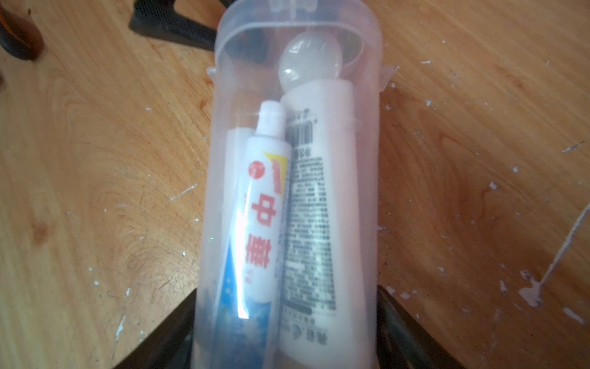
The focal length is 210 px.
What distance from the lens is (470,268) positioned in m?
0.12

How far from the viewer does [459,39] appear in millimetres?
156

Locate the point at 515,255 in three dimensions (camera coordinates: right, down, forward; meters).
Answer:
(0.130, 0.041, 0.118)

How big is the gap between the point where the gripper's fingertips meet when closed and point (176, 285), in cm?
8.0

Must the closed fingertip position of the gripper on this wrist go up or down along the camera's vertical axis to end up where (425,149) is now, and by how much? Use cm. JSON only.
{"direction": "up", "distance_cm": 7.0}

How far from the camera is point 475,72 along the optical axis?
0.486 feet

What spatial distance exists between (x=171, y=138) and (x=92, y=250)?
0.290 feet

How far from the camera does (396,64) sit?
156 mm

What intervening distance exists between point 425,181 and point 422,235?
3.2cm

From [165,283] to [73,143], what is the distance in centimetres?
13.1

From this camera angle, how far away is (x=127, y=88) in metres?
0.17

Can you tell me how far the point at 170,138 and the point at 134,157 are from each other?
0.03m

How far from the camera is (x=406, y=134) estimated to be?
0.14 metres

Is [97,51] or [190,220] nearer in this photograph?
[190,220]

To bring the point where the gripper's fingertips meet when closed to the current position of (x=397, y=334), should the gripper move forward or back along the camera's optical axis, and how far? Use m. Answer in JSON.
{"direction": "back", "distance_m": 0.021}

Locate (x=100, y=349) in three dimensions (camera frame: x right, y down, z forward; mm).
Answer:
(-114, 96, 125)

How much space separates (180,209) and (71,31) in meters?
0.21

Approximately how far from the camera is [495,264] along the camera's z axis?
0.387 ft

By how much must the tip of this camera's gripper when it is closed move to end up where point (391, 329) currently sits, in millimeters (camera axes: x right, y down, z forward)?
(38, 1, -18)

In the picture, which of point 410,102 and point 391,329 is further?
point 410,102

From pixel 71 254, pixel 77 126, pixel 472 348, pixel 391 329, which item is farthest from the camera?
pixel 77 126

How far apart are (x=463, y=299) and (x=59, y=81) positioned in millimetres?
338

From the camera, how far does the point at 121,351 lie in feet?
0.41

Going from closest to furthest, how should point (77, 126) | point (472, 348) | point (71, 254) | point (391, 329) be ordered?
1. point (391, 329)
2. point (472, 348)
3. point (71, 254)
4. point (77, 126)

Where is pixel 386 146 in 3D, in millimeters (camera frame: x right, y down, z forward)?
(67, -21, 140)

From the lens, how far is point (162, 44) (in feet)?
0.59

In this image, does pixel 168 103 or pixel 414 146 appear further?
pixel 168 103
